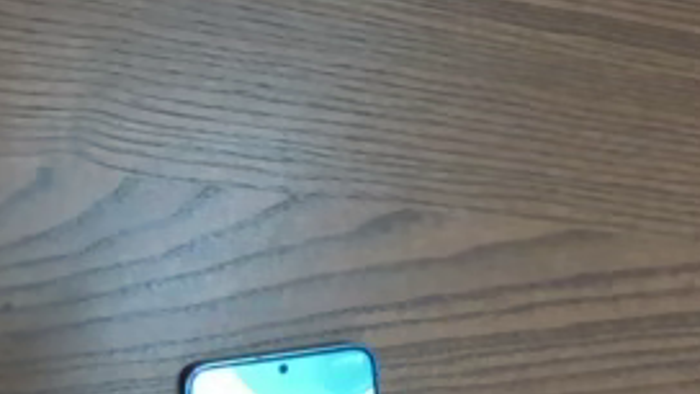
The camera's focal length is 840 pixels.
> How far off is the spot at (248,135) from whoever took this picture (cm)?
32cm
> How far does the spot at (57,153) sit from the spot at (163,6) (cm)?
7cm
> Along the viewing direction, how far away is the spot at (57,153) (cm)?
29cm
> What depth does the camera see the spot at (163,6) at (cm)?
31cm
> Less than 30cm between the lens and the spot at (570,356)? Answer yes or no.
No
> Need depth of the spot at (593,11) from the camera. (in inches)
15in
